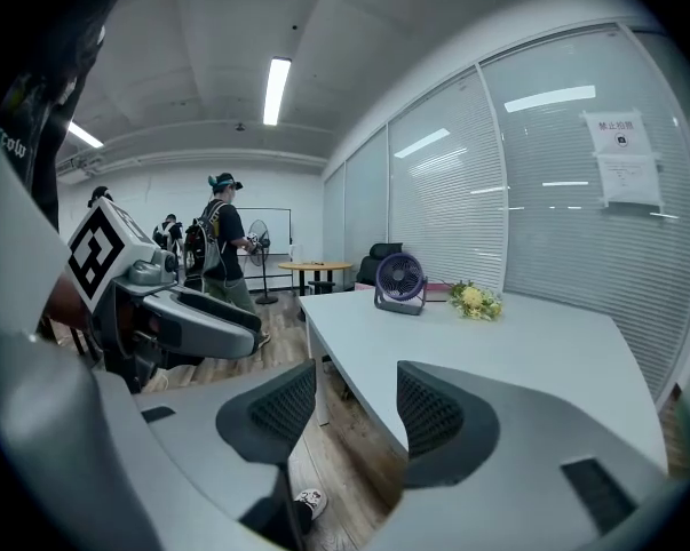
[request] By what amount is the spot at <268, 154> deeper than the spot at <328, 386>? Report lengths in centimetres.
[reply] 167.8cm.
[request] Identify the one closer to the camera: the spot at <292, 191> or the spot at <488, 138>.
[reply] The spot at <488, 138>.
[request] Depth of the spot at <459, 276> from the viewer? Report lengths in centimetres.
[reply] 104.6cm.
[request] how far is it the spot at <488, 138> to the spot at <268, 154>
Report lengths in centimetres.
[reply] 348.9cm.
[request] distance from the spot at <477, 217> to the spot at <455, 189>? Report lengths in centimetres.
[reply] 27.2cm.
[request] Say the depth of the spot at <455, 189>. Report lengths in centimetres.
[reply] 100.3cm.
